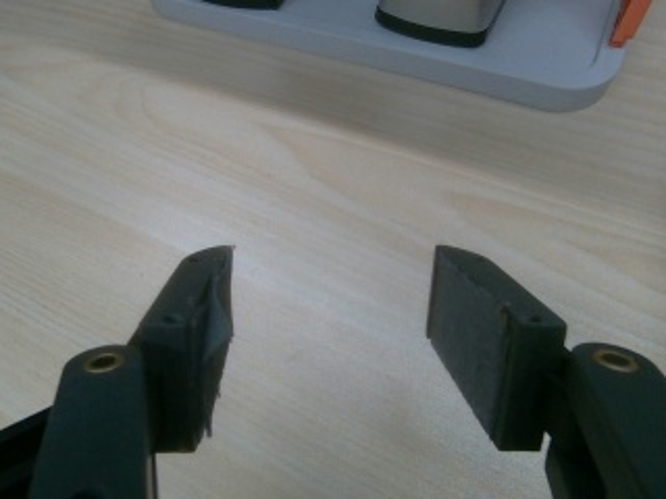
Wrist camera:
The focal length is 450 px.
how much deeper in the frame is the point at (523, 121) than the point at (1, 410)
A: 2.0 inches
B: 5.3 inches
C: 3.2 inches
A: 2.0 inches
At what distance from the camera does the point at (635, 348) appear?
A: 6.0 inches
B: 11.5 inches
A: 6.0 inches
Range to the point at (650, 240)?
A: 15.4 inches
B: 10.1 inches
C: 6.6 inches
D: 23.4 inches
C: 6.6 inches
